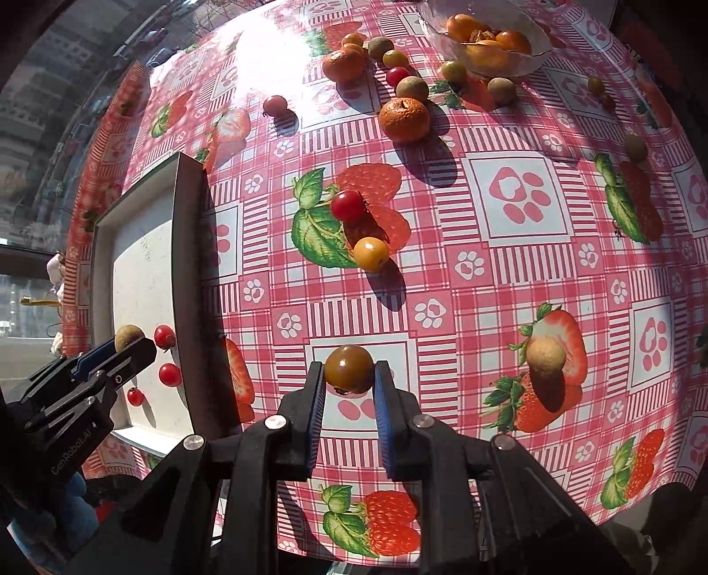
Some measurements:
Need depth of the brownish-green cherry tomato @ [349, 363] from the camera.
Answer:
Roughly 10.9 centimetres.
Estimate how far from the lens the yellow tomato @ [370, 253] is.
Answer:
Roughly 16.2 centimetres.
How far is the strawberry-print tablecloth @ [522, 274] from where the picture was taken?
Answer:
Roughly 15.1 centimetres.
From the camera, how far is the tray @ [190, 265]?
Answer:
Roughly 20.7 centimetres.
